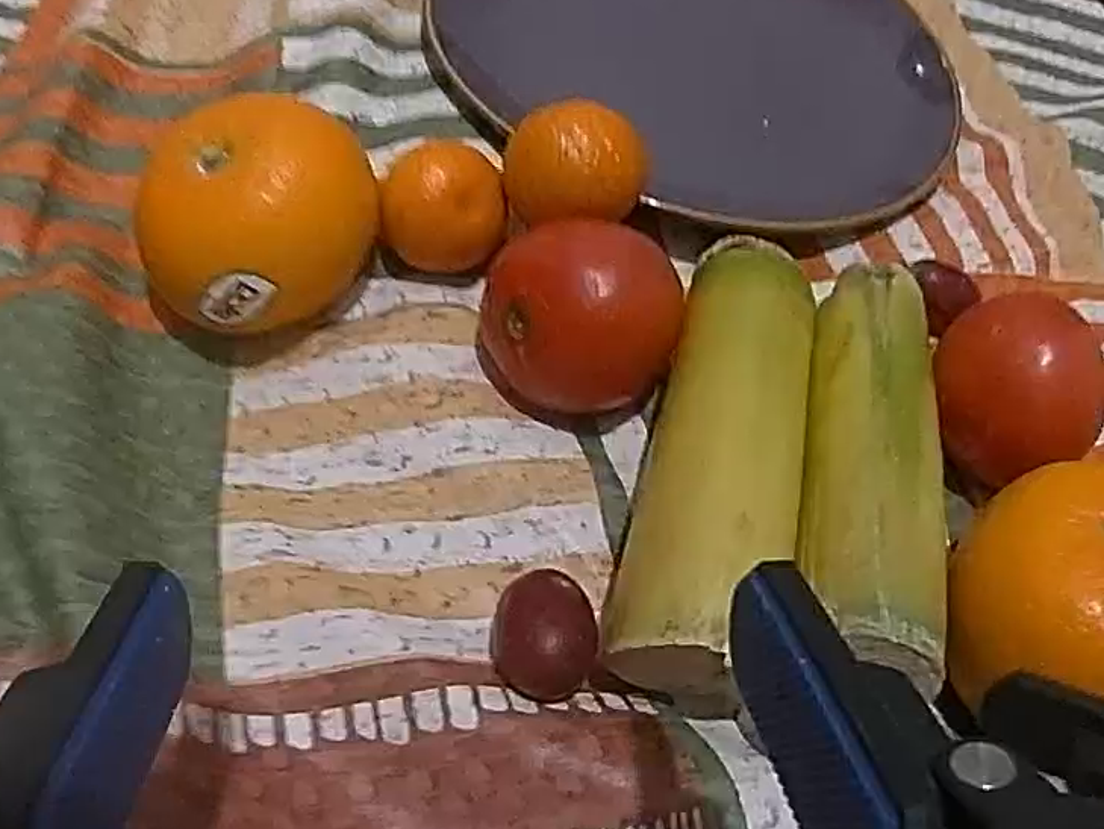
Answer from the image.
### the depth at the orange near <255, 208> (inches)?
Approximately 8.3 in

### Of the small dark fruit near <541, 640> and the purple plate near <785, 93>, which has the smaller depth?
The small dark fruit

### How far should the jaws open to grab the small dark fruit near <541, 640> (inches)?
Approximately 0.8 in

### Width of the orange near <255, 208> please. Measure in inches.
Approximately 2.4 in

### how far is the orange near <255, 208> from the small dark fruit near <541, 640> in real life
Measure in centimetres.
Approximately 11.6 cm

